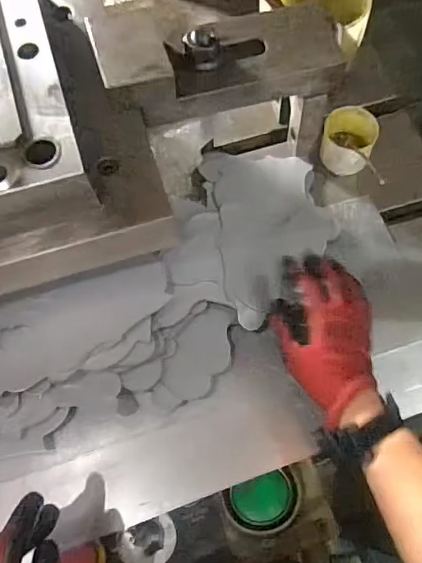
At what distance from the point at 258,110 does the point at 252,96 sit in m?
0.153

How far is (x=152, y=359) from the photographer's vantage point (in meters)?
0.505

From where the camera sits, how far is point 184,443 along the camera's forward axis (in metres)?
0.513

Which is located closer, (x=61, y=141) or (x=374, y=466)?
(x=374, y=466)

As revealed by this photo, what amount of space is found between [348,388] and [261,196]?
0.922 feet

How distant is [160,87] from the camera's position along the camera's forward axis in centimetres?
50.2

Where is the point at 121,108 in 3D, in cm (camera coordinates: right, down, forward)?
(-8.3, -15.9, 49.3)

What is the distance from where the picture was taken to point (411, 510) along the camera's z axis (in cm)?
36.7

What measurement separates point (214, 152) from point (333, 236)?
0.187 metres

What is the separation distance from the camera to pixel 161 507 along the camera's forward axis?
491 mm

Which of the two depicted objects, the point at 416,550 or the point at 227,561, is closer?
the point at 416,550

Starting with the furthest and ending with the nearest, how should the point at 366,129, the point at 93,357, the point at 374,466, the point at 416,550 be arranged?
the point at 366,129 > the point at 93,357 > the point at 374,466 > the point at 416,550

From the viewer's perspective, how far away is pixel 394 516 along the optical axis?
1.236 feet

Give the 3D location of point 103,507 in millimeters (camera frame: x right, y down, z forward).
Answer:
(-111, 234, 490)

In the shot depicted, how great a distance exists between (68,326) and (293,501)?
1.027 ft

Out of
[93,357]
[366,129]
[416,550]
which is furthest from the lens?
[366,129]

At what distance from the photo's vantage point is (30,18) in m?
0.501

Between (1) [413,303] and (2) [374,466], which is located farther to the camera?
(1) [413,303]

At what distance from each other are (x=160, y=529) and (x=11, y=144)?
424 millimetres

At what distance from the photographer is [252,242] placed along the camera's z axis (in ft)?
1.879

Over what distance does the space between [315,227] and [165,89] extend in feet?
0.739

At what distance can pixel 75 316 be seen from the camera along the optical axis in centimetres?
52.8

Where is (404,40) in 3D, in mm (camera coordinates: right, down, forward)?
(714, -872, 1883)
